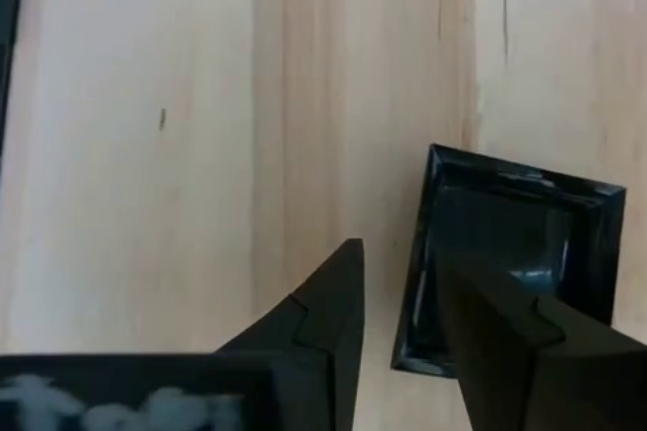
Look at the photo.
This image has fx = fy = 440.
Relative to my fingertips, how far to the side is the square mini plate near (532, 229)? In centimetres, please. 3.8 centimetres to the right to line up with the square mini plate near (532, 229).
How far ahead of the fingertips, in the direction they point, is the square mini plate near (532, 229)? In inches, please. Close to 0.9 inches.
